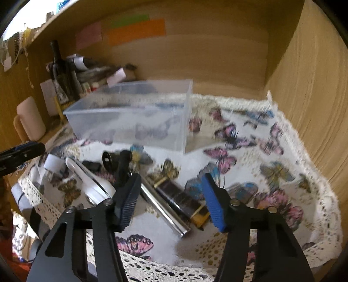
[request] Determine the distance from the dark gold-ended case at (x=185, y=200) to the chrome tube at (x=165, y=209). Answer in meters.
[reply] 0.025m.
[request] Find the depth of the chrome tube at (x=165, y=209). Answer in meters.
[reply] 0.134m.
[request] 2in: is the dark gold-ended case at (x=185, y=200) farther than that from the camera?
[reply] Yes.
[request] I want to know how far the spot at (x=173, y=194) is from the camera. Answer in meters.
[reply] 0.152m.
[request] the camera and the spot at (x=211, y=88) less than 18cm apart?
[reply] No.
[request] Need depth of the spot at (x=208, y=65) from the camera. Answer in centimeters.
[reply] 34.9cm.
